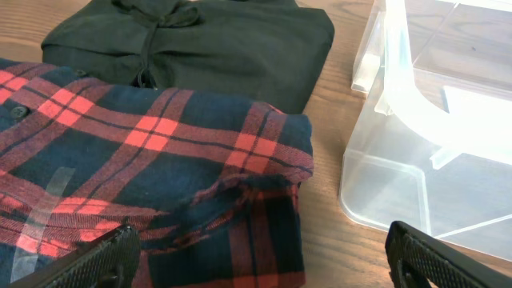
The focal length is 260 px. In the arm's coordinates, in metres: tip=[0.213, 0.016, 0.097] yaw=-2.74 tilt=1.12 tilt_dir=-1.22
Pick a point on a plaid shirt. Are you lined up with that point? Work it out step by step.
Plaid shirt: at (189, 160)
Where the gripper would land if lowered straight down: (242, 279)
Error right in the image ≈ -0.041 m
Error up in the image ≈ 0.072 m
Image right, in the arm's axes = (cos(yaw), sin(yaw)) = (cos(-2.74), sin(-2.74)) = (-0.920, -0.391)
Image up, in the arm's axes = (-sin(yaw), cos(yaw)) = (0.391, -0.920)
Move = error right × image right + error up × image up = -0.041 × (-0.920, -0.391) + 0.072 × (0.391, -0.920) = (0.066, -0.050) m
Target = tip + move = (0.213, 0.016) + (0.066, -0.050) = (0.279, -0.034) m
Distance to move = √(0.066² + (-0.050)²) = 0.083 m
Lined up (within 0.02 m)? 0.083 ≥ 0.02, so no
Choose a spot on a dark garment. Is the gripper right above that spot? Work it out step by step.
Dark garment: at (244, 48)
Where the gripper would land if lowered straight down: (242, 279)
Error right in the image ≈ -0.008 m
Error up in the image ≈ 0.202 m
Image right, in the arm's axes = (cos(yaw), sin(yaw)) = (cos(-2.74), sin(-2.74)) = (-0.920, -0.391)
Image up, in the arm's axes = (-sin(yaw), cos(yaw)) = (0.391, -0.920)
Move = error right × image right + error up × image up = -0.008 × (-0.920, -0.391) + 0.202 × (0.391, -0.920) = (0.086, -0.183) m
Target = tip + move = (0.213, 0.016) + (0.086, -0.183) = (0.299, -0.167) m
Distance to move = √(0.086² + (-0.183)²) = 0.202 m
Lined up (within 0.02 m)? 0.202 ≥ 0.02, so no
